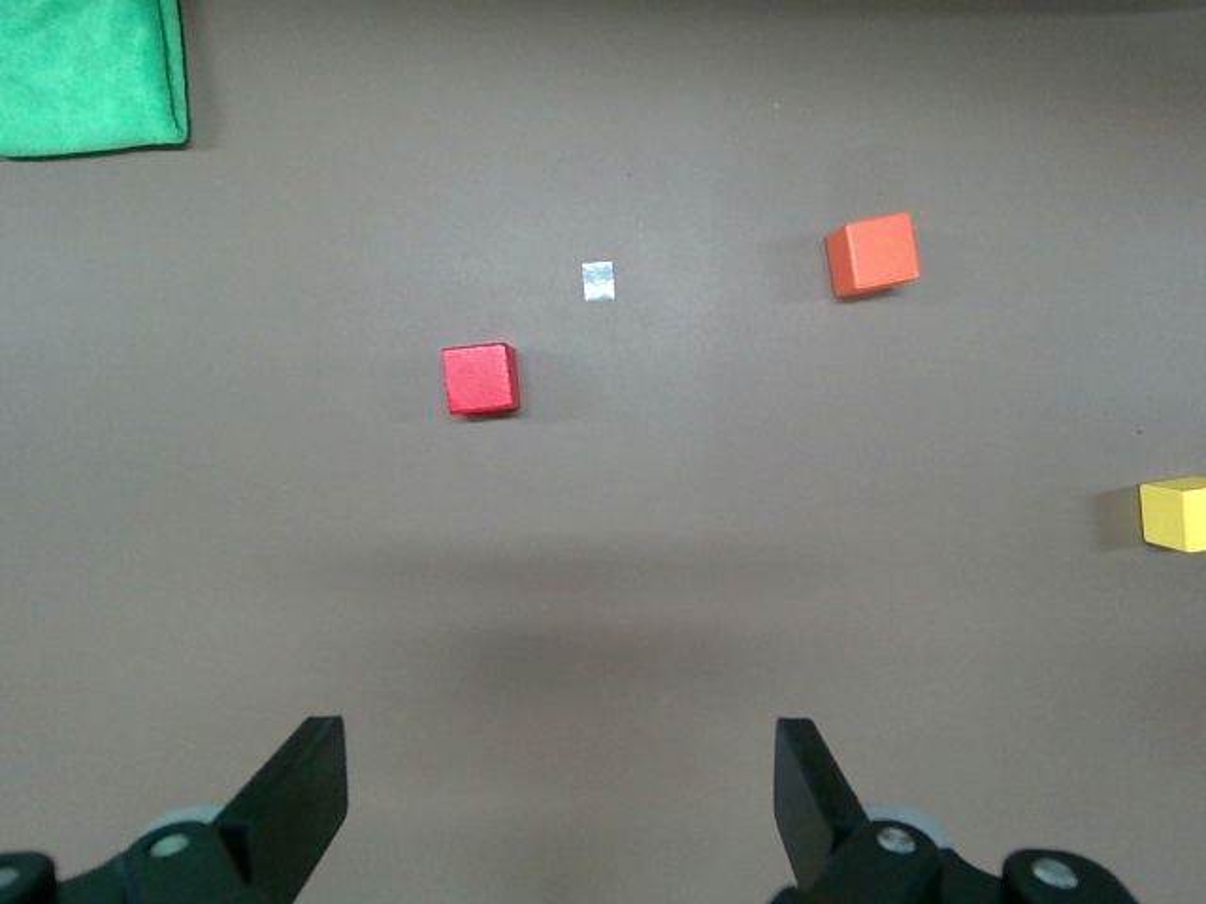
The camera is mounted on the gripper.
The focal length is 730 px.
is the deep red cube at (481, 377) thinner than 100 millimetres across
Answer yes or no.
Yes
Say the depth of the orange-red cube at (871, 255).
535 millimetres
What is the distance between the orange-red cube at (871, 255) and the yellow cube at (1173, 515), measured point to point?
323 millimetres
